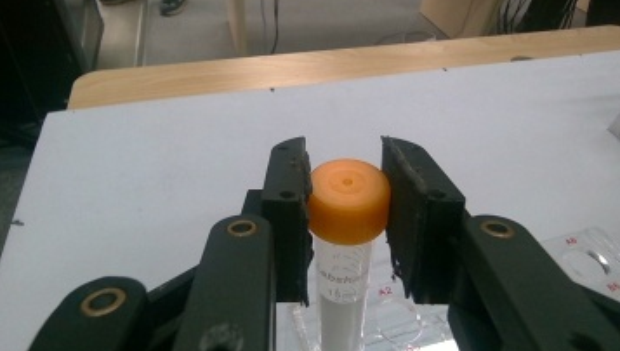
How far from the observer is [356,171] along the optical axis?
10.5cm

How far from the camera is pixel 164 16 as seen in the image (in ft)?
6.658

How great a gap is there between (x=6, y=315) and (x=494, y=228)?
249mm

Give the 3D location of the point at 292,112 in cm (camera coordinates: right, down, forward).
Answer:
(-1.6, -5.9, 34.9)

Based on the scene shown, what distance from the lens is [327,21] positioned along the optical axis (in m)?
2.090

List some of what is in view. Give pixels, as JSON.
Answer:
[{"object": "capped tube", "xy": [346, 258]}, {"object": "clear rack", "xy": [389, 329]}]

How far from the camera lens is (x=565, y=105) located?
390mm

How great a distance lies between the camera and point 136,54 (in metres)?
1.719

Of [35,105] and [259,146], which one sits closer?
[259,146]

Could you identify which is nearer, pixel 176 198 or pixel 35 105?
pixel 176 198

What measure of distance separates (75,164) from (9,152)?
123.9cm

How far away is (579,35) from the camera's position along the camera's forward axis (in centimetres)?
56.5

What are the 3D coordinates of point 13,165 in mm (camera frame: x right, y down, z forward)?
(-947, -31, 1180)

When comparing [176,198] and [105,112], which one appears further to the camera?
[105,112]

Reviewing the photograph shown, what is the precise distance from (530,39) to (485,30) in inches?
54.64

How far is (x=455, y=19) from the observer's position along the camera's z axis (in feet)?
6.106

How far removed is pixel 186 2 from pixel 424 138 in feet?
7.410

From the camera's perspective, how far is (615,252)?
0.263 meters
